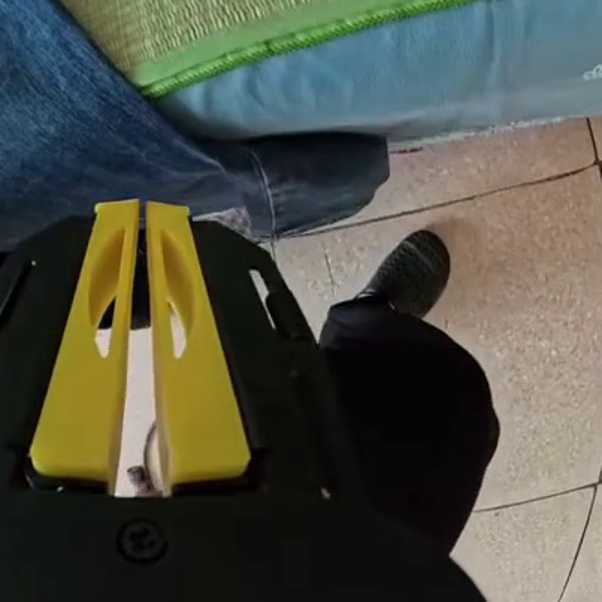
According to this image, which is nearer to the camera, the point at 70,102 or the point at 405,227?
the point at 70,102

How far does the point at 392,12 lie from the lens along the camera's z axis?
222 millimetres

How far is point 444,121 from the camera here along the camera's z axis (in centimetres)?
37.2

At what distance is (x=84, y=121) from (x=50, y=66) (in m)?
0.055

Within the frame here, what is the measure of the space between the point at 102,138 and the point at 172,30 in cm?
9.7

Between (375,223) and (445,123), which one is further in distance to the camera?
(375,223)

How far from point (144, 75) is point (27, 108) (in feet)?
0.337

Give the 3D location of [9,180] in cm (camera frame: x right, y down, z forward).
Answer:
(-24.1, -9.8, 28.0)

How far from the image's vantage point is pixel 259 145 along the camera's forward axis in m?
0.324

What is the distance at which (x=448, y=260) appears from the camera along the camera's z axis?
2.739 feet

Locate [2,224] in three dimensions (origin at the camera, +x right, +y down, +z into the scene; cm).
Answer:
(-28.2, -6.6, 32.3)

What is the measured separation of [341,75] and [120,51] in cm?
16.1

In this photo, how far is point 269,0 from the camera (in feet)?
0.734

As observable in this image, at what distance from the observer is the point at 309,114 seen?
0.299 m

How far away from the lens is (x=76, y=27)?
22.7 cm

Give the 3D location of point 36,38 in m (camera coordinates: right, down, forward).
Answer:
(-0.195, -0.205, 0.235)

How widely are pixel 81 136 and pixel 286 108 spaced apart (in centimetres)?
15.7

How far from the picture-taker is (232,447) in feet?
0.225

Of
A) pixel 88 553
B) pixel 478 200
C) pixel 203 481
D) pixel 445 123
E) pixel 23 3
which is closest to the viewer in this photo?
pixel 88 553

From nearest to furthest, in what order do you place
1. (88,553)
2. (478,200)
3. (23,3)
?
(88,553) < (23,3) < (478,200)

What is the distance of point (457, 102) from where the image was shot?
1.050 ft

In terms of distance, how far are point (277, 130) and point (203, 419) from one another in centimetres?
29.0
